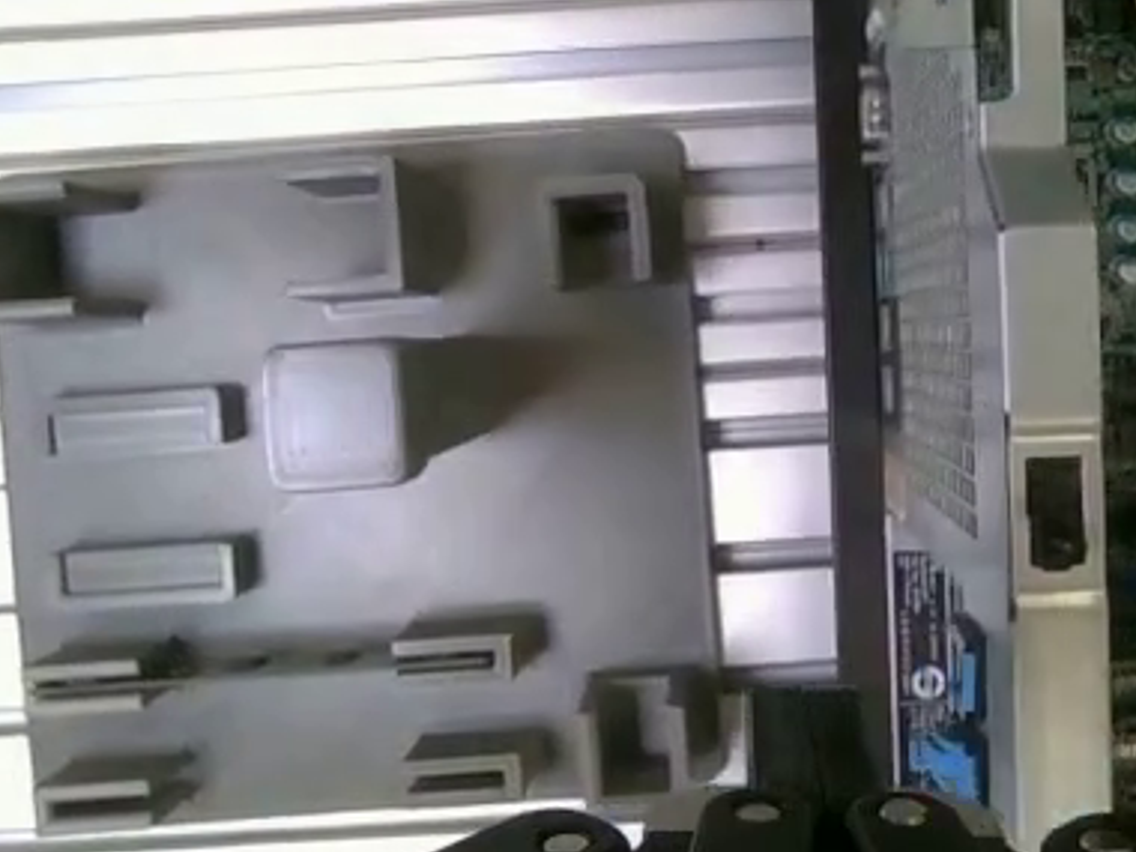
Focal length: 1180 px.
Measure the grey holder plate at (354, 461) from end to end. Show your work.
True size ≈ 21.6 cm
Endpoints: (11, 508), (700, 458)
Apparent size = √((700 − 11)² + (508 − 458)²) = 691 px
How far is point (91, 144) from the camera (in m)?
0.373
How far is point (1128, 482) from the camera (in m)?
0.354
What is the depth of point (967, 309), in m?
0.230
